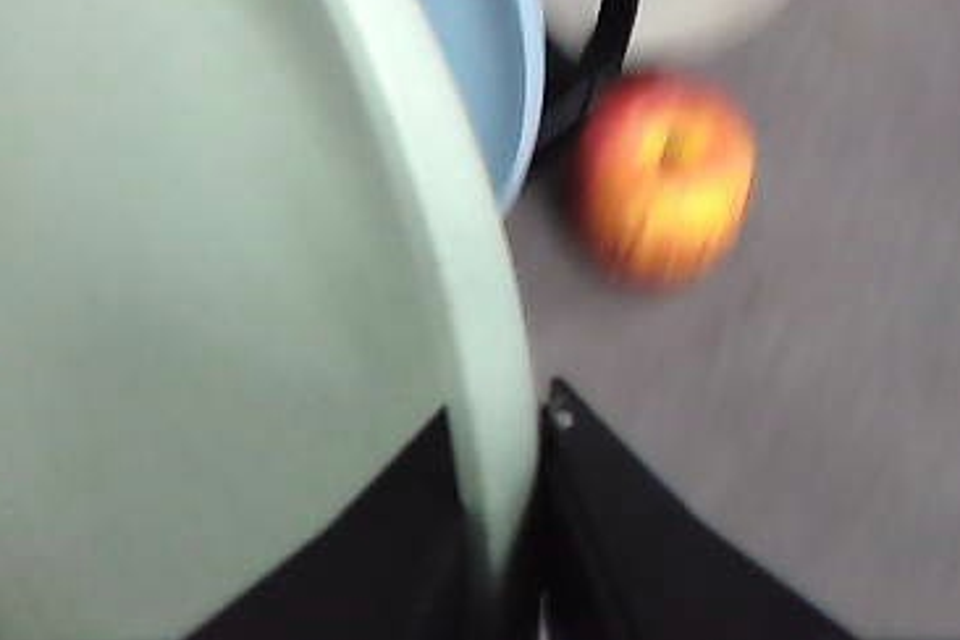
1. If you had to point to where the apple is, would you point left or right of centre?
right
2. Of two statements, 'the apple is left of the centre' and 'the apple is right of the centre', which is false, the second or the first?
the first
